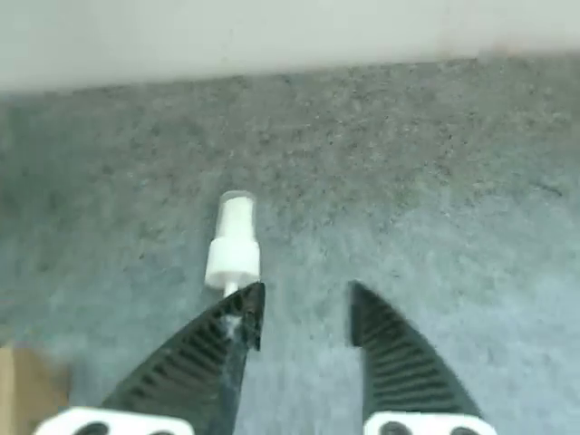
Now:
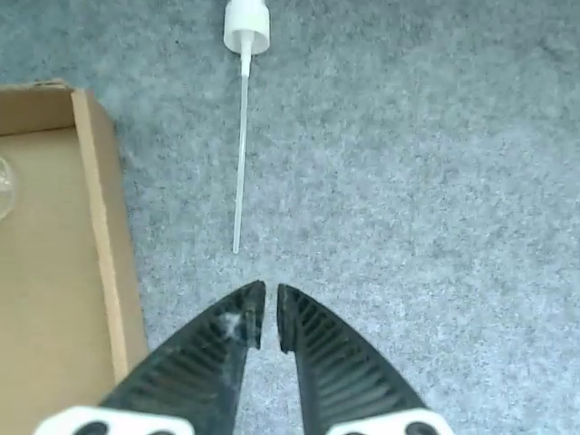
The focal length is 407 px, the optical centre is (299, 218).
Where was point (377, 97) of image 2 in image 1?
[377, 270]
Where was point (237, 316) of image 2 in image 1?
on the gripper
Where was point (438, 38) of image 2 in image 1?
[426, 195]
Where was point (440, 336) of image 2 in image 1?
out of view
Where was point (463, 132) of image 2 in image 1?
[489, 291]
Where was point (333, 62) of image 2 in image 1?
[318, 241]
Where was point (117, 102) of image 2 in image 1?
[72, 338]
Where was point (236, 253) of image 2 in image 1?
out of view
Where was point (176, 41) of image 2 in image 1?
[141, 254]
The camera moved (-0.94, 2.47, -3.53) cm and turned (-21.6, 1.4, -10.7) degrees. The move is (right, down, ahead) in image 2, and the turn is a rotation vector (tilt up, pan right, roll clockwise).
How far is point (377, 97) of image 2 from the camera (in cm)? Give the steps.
Match in image 1: (377, 270)
Lens distortion: small
With the camera's turn undone = (377, 270) rotated by (21.6, -1.4, 10.7) degrees = (371, 128)
Parallax in y = 128 - 97 = 31 px
Pixels from centre = 128 - 218 = -90 px
Depth = (focal length · move down - pixels from centre · move ahead) / parallax = (407 · 2.47 - (-90) · (-3.53)) / 31 = (1005.29 - 317.7) / 31 = 687.59 / 31 = 22.2 cm
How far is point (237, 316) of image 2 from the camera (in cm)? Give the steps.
Match in image 1: it moves with the camera, so can't triangulate
Depth ≈ 10.5 cm
